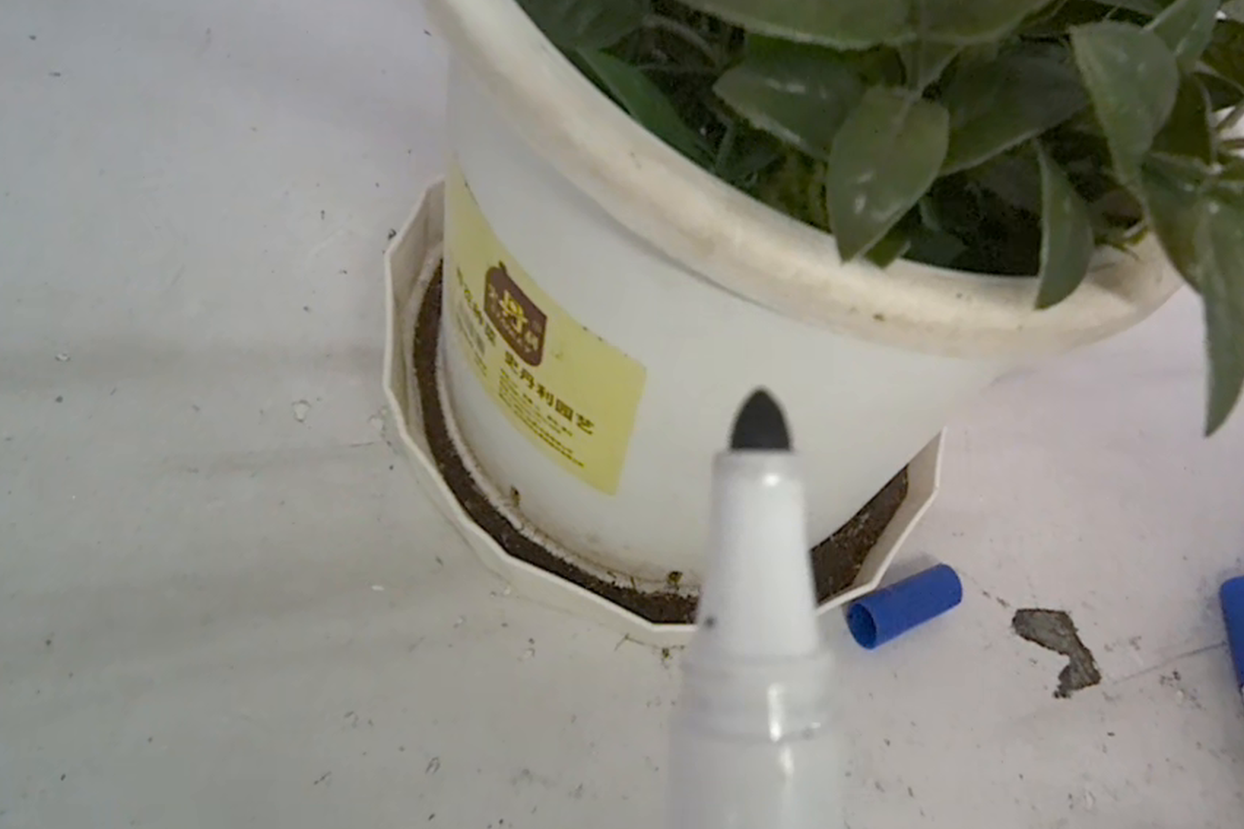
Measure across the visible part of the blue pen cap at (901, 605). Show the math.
Real size ≈ 3.5 cm
Edges: (849, 631), (958, 577)
Size in pixels = √((958 − 849)² + (631 − 577)²) = 122 px
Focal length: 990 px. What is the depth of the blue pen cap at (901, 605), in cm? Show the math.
Distance = focal length × real size / size in pixels = 990 × 3.5 / 122 = 28.4 cm
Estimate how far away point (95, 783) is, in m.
0.204
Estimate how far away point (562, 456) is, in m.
0.222
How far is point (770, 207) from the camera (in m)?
0.148
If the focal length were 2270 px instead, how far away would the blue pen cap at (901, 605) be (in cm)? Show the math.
Distance = focal length × real size / size in pixels = 2270 × 3.5 / 122 = 65.1 cm
